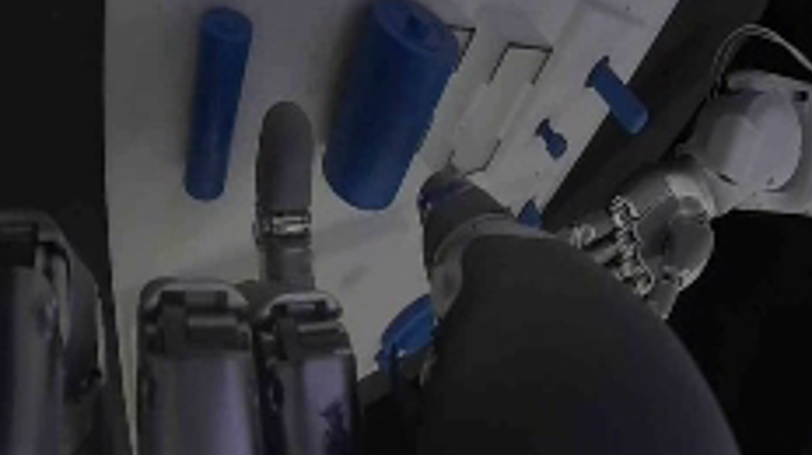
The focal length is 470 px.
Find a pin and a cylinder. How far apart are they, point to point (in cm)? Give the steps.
Pin: at (218, 92), depth ≈ 11.0 cm
Cylinder: at (390, 92), depth ≈ 13.0 cm
Difference in the image plane ≈ 4.3 cm
Depth difference = 13.0 − 11.0 = 2.0 cm
Straight-line distance = √(difference in the image plane² + depth difference²) = √(4.3² + 2.0²) = 4.7 cm
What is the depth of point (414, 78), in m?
0.13
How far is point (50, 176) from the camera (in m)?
0.12
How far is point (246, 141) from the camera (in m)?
0.14
